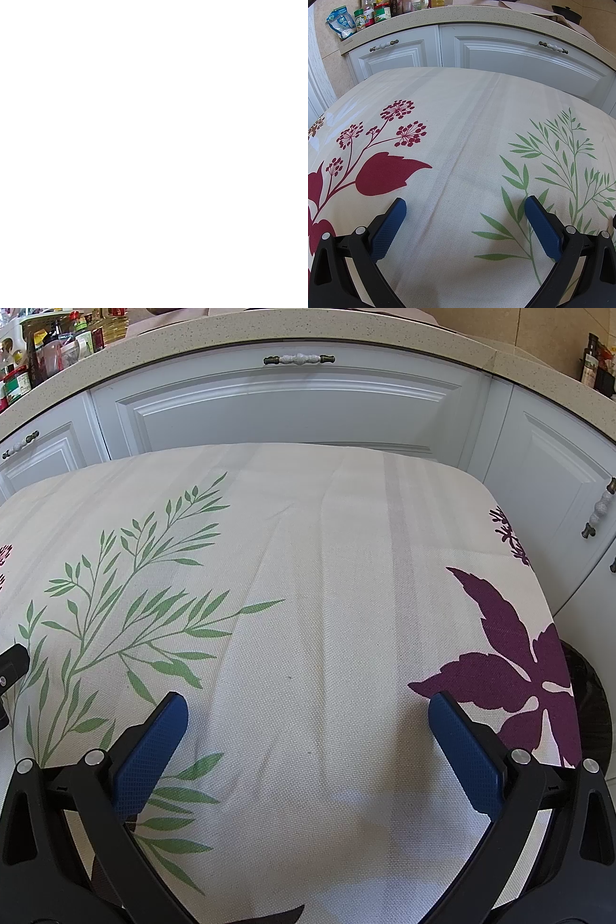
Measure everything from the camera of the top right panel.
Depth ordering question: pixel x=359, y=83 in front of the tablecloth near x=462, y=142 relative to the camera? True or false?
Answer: false
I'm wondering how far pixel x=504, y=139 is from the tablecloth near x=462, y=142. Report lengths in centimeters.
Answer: 4.4 cm
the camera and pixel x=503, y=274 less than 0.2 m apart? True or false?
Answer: true
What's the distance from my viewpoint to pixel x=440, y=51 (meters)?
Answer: 0.405 m
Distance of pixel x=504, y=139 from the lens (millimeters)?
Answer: 151 mm
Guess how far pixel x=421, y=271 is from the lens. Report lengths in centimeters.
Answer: 7.6 cm
